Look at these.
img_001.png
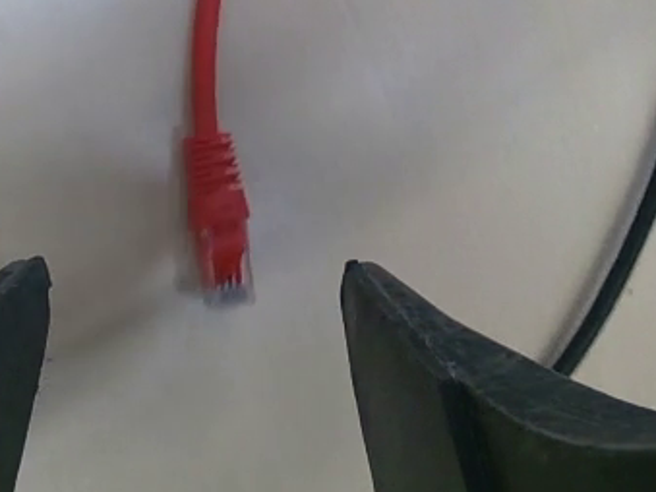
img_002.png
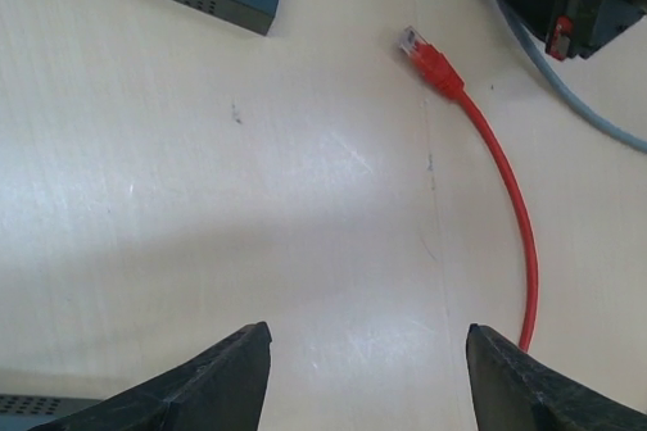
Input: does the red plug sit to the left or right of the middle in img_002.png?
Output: Right
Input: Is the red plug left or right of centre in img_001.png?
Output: Left
